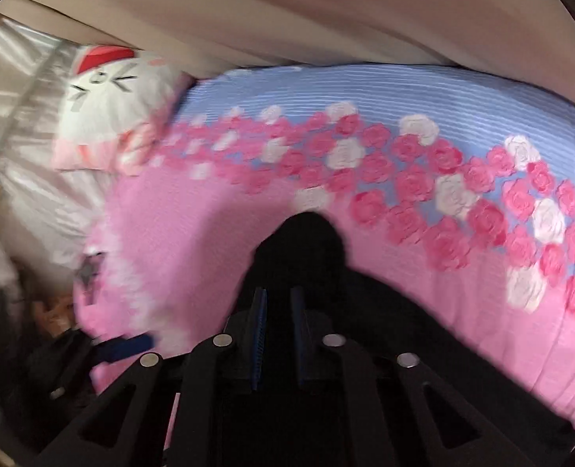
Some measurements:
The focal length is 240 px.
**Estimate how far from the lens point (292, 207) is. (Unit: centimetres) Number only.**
27.1

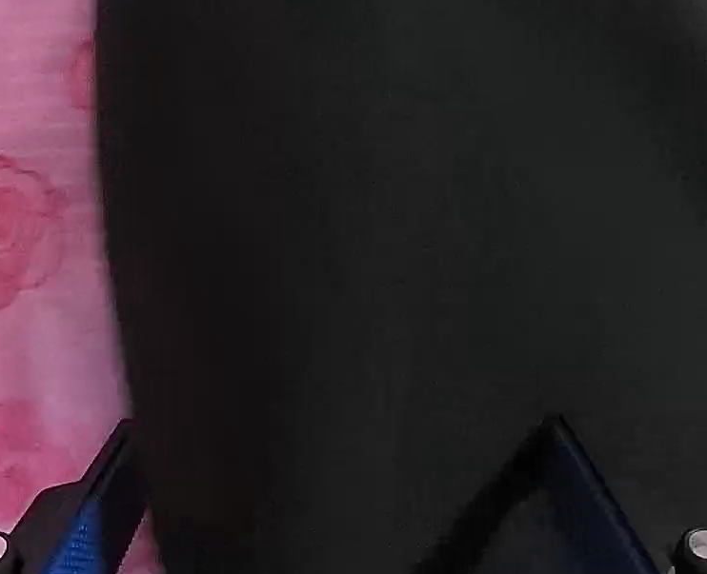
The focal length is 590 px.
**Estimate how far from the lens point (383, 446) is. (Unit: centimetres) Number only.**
11.9

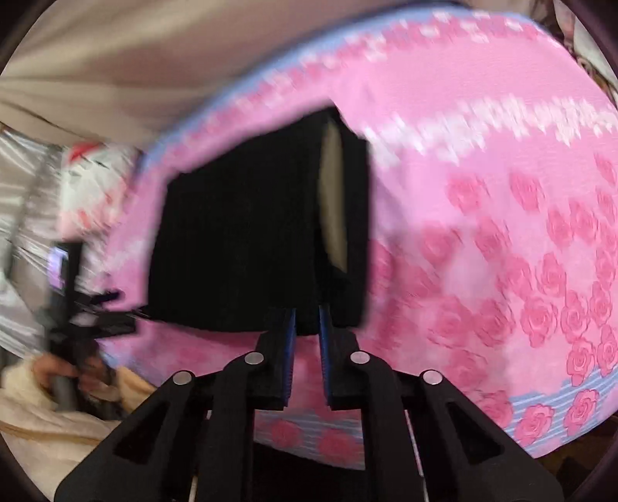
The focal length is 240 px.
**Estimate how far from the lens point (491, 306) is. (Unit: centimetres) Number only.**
12.8

